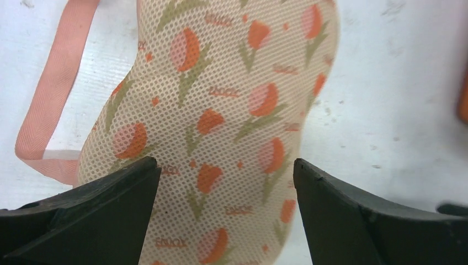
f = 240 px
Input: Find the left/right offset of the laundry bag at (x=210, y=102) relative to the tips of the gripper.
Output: 12 millimetres to the left
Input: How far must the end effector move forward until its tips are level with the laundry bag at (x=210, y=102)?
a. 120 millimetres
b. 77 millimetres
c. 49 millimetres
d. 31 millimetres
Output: c
